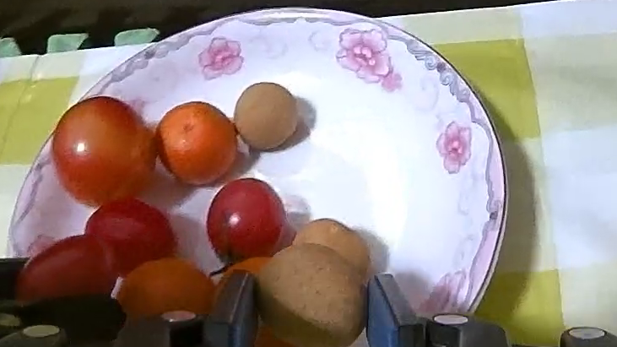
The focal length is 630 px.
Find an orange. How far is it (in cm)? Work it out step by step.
Location: (195, 132)
Opposite edges: (169, 170), (224, 115)
Span in the image = √((224 - 169)² + (170 - 115)²) = 78 px
Actual span ≈ 2.9 cm
Distance = focal length · actual span / span in the image = 630 · 2.9 / 78 = 23.4 cm
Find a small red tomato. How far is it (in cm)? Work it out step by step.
Location: (246, 217)
Opposite edges: (206, 225), (284, 212)
Span in the image = √((284 - 206)² + (225 - 212)²) = 79 px
Actual span ≈ 2.7 cm
Distance = focal length · actual span / span in the image = 630 · 2.7 / 79 = 21.5 cm
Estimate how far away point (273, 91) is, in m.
0.242
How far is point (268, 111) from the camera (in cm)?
24.1
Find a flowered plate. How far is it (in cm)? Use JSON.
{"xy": [396, 152], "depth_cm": 23.5}
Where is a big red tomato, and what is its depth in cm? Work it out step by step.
Location: (100, 140)
Opposite edges: (89, 97), (117, 198)
Span in the image = √((117 - 89)² + (198 - 97)²) = 105 px
Actual span ≈ 3.9 cm
Distance = focal length · actual span / span in the image = 630 · 3.9 / 105 = 23.4 cm
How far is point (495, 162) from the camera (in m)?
0.194
